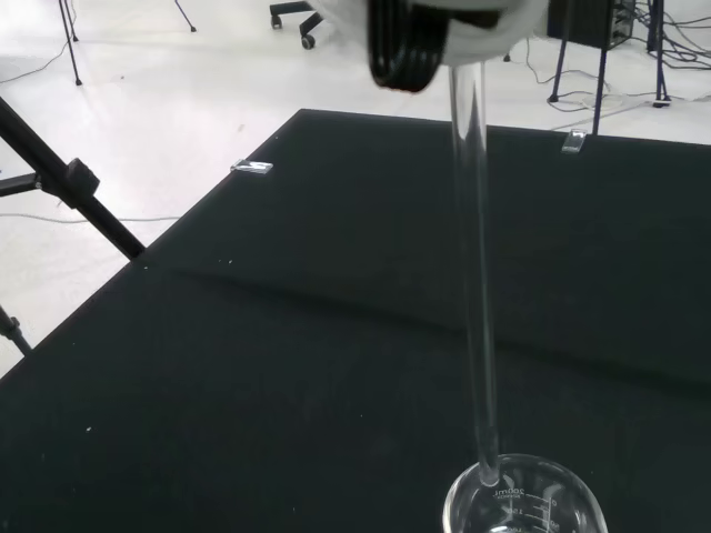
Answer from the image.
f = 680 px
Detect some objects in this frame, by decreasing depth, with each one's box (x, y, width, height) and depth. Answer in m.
1. black computer case: [548, 0, 87, 49], 2.511 m
2. clear plastic clip: [230, 159, 43, 15], 0.751 m
3. clear plastic clip: [562, 130, 25, 24], 0.716 m
4. black tripod: [0, 99, 144, 256], 0.608 m
5. clear glass beaker: [442, 454, 166, 79], 0.322 m

